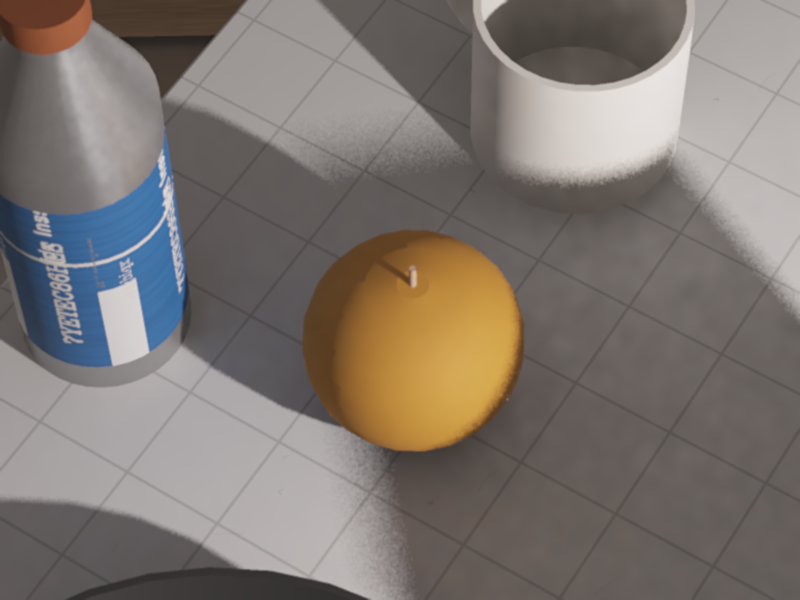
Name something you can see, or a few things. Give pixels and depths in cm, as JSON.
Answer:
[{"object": "bottle", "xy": [87, 198], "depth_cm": 84.5}]

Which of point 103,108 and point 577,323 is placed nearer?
point 103,108

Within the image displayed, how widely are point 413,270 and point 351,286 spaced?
0.088ft

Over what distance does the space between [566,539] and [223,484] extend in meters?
0.13

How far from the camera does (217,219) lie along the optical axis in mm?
989

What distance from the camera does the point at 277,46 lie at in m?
1.03

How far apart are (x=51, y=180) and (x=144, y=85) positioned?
46 mm

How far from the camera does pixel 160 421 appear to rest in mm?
939

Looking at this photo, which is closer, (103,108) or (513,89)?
(103,108)

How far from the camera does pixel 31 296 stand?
906 millimetres

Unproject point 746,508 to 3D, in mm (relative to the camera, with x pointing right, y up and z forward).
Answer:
(127, -76, 916)

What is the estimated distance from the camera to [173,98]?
3.350 ft

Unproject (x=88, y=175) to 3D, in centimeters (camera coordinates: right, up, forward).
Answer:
(-10.4, 4.1, 83.5)

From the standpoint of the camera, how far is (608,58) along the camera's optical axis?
1.02 m

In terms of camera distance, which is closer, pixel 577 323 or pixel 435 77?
pixel 577 323

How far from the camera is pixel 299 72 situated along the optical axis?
3.372ft

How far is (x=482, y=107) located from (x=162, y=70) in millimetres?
1164

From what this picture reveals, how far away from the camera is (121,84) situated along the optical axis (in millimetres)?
833
